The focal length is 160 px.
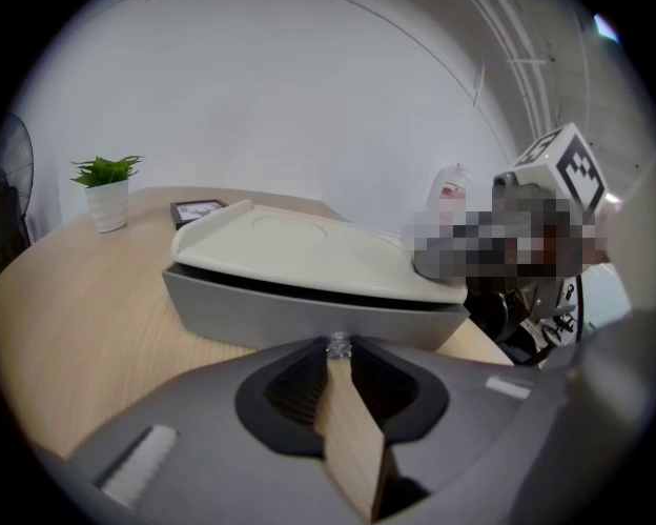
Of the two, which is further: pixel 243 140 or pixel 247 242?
pixel 243 140

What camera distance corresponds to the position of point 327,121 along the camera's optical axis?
661mm

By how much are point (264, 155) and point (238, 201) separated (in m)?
0.352

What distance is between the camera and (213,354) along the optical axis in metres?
0.097

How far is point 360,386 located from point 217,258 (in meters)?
0.124

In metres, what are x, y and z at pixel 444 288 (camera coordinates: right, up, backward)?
(0.111, -0.025, -0.130)

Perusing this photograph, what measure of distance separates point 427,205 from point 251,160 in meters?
1.245

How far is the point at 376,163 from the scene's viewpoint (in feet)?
2.796

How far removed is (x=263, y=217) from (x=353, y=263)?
117 mm

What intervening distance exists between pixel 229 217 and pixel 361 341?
0.520 feet

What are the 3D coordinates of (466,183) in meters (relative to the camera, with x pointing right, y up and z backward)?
(0.990, 0.571, -0.842)

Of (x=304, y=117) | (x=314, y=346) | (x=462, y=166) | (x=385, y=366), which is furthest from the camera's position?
(x=462, y=166)

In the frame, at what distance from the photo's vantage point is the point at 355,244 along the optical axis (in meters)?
0.164

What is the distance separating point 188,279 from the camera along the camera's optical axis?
86 millimetres

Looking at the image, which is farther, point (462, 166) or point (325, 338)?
point (462, 166)

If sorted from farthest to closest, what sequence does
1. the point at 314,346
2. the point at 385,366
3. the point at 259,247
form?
the point at 259,247 → the point at 314,346 → the point at 385,366

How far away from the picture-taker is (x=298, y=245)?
13.1 cm

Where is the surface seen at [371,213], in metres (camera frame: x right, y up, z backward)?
(0.294, 0.335, -1.019)

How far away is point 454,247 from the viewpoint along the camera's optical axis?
0.101 m

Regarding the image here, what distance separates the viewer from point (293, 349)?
0.081 meters

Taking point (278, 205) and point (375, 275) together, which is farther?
point (278, 205)

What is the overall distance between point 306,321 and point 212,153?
918 millimetres

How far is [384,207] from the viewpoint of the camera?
102.7 cm
